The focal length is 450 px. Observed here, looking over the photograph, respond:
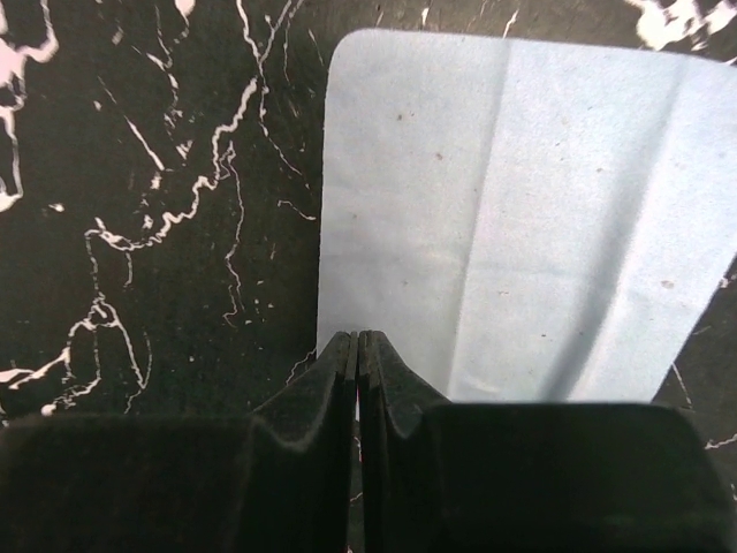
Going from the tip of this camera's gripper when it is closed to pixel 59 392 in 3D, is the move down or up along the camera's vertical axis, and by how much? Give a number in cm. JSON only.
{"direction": "down", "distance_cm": 2.9}

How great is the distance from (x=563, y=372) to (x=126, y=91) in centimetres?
17.5

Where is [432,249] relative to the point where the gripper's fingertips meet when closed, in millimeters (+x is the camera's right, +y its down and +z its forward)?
(29, -27, 2)

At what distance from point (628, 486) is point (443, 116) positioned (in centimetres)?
12.3

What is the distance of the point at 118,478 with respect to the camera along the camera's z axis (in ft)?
0.104

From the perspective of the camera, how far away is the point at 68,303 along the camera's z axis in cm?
17.0

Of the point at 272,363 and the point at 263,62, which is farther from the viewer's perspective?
the point at 272,363

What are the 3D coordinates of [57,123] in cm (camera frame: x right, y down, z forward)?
(-10.1, -5.1, 14.5)

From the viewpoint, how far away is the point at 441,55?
0.130 metres

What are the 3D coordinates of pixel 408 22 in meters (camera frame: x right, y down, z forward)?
(0.011, -0.073, 0.127)

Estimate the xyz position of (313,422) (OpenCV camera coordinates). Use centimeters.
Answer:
(-0.9, 2.4, 7.6)

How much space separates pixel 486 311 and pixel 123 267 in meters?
0.130

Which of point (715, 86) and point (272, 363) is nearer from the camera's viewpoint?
point (715, 86)

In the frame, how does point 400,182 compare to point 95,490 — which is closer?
point 95,490

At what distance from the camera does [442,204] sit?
0.476 ft

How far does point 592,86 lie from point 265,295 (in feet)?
0.403

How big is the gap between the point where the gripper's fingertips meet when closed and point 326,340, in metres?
0.020

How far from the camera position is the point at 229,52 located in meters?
0.134

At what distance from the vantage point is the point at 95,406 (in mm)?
187

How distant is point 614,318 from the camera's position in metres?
0.155

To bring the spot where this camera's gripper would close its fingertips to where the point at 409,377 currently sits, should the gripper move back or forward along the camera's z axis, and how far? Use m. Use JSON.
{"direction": "back", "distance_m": 0.050}

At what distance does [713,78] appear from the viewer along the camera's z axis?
127 millimetres

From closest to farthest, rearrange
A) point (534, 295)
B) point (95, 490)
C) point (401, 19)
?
point (95, 490) < point (401, 19) < point (534, 295)

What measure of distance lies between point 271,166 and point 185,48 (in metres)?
0.042

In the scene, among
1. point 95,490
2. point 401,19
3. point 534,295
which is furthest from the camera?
point 534,295

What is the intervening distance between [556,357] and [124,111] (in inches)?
6.59

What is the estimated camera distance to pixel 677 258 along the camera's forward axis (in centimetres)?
14.6
